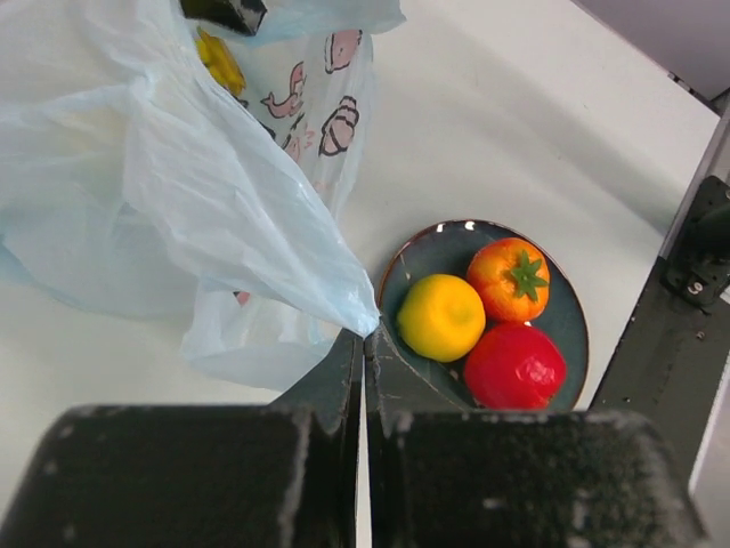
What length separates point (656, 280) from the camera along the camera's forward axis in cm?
51.4

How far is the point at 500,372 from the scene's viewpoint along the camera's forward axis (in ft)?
1.170

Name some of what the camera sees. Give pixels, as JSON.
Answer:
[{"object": "bag", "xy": [171, 194]}]

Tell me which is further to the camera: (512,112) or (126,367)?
(512,112)

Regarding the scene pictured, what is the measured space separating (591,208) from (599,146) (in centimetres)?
9.8

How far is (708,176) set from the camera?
22.98 inches

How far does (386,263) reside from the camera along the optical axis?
1.433 ft

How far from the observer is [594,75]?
1.999ft

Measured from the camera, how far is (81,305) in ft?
1.169

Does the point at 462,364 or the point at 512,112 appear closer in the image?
the point at 462,364

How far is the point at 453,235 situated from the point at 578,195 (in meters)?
0.195

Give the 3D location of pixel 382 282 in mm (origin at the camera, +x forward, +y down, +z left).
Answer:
(400, 4, -12)

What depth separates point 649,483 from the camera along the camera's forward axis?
3.1 cm

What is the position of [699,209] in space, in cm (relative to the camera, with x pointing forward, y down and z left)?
(55.8, -8.6, -41.9)

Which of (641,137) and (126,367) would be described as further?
(641,137)

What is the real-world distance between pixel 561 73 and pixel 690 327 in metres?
0.358

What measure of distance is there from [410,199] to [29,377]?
0.365m

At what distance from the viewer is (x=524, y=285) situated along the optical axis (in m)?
0.385
